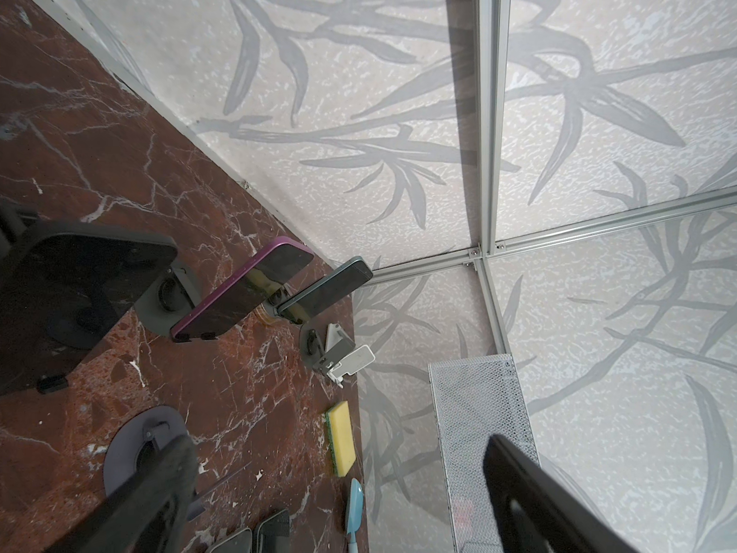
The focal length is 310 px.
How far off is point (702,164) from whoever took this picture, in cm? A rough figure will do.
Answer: 66 centimetres
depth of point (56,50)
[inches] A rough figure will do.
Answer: 10 inches
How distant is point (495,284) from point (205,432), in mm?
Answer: 736 millimetres
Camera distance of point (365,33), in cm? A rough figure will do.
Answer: 36 centimetres
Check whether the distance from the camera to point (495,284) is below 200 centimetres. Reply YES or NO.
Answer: YES
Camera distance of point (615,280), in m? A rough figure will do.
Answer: 0.77 metres
